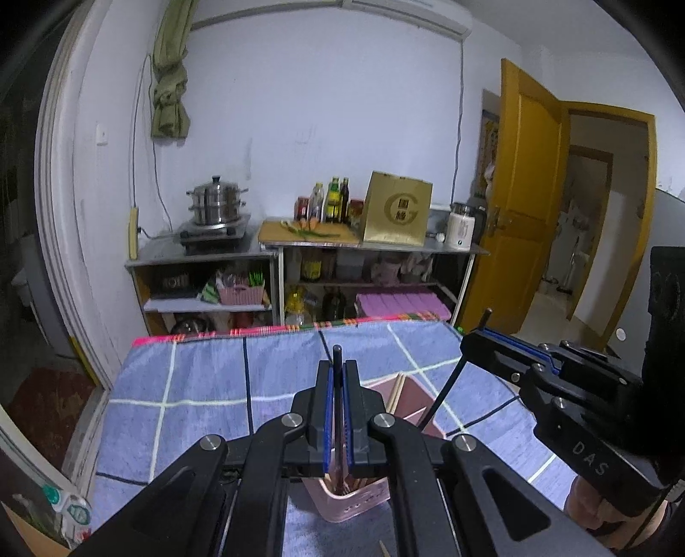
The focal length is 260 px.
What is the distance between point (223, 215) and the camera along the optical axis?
1090mm

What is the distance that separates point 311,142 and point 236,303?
0.958 metres

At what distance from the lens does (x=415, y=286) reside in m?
1.662

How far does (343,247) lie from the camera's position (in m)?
1.119

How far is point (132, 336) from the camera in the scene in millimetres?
987

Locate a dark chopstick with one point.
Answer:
(338, 355)

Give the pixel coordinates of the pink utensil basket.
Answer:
(357, 505)

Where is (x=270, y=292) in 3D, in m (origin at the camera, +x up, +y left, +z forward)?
(0.033, 0.317, 1.184)

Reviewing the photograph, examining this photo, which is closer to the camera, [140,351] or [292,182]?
[140,351]

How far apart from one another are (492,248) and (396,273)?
0.629 meters

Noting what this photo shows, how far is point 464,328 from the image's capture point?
1.610 metres

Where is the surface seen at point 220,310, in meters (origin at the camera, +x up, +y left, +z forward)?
(-0.051, 0.560, 1.152)

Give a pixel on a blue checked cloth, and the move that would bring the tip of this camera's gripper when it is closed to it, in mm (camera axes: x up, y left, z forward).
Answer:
(205, 386), offset (-118, 238, 275)

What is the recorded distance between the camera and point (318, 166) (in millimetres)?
1349

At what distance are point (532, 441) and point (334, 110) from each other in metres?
1.625

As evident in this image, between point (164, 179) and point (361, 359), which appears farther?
point (164, 179)

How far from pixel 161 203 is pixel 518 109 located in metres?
2.133

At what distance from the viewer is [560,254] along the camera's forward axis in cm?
267.9

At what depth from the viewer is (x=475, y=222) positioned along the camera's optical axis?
120.6 centimetres

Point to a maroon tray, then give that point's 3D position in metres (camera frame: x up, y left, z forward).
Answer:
(409, 396), at (-0.117, -0.085, 0.297)

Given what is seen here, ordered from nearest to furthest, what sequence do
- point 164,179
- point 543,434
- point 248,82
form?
point 543,434
point 248,82
point 164,179
